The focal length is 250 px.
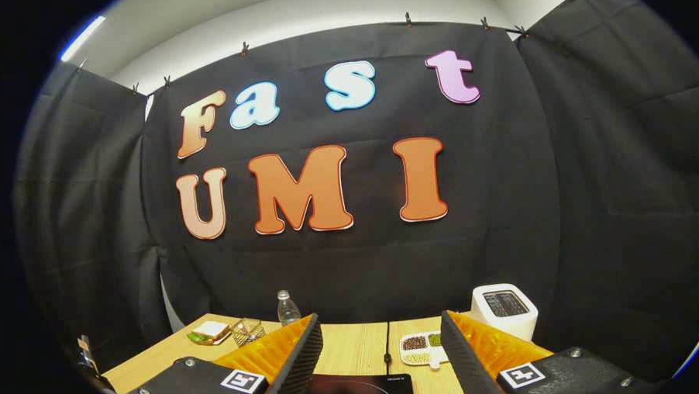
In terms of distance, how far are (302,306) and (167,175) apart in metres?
0.888

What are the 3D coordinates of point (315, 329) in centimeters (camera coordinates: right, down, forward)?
(-2.2, 8.6, 12.4)

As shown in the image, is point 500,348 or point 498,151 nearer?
point 500,348

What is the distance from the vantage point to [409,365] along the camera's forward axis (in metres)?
0.463

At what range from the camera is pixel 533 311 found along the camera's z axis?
0.351m

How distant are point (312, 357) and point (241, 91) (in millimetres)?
1075

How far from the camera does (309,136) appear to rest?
2.765ft

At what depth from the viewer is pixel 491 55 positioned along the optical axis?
2.451ft

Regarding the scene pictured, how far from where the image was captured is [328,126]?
834mm

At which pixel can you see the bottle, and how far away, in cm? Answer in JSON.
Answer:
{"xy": [288, 307], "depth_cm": 59.4}

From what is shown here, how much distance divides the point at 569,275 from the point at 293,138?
1.185 meters

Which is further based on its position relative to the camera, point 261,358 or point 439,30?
point 439,30

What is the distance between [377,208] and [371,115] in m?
0.361

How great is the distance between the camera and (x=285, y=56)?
0.868 m

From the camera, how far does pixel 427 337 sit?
1.852 ft

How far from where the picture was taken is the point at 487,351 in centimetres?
7.7

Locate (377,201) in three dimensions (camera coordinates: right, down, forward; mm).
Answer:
(90, 16, 807)

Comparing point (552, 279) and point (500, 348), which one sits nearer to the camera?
point (500, 348)
